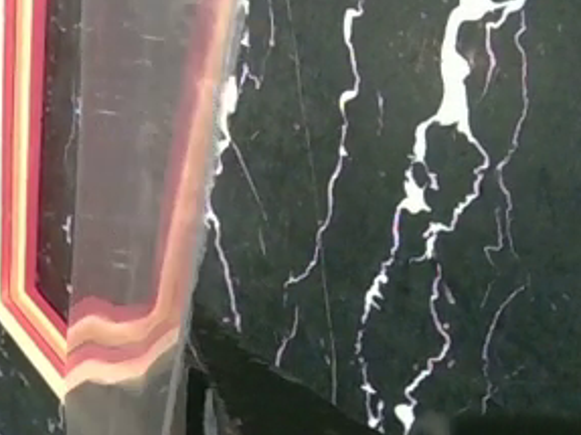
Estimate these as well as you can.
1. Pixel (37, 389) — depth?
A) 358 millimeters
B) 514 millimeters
B
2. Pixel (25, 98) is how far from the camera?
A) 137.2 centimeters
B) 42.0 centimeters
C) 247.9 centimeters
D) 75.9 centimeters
B
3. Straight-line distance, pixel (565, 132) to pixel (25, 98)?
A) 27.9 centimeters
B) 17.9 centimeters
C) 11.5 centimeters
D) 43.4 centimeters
A
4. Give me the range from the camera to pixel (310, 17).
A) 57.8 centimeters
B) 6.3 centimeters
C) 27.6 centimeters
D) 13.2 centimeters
C
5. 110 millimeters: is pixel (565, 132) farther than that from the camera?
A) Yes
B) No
A
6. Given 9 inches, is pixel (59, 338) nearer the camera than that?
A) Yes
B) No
B
